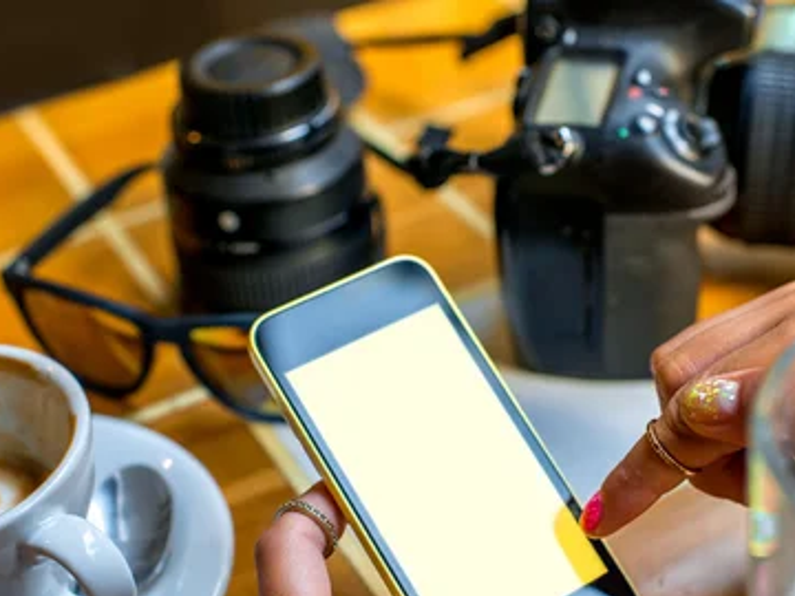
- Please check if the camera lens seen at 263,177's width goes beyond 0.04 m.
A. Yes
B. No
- A
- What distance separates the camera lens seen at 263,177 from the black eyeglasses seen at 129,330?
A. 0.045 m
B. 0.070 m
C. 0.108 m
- B
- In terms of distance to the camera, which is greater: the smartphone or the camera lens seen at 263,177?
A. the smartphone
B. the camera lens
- B
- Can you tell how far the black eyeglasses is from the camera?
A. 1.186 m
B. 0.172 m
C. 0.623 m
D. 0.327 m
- C
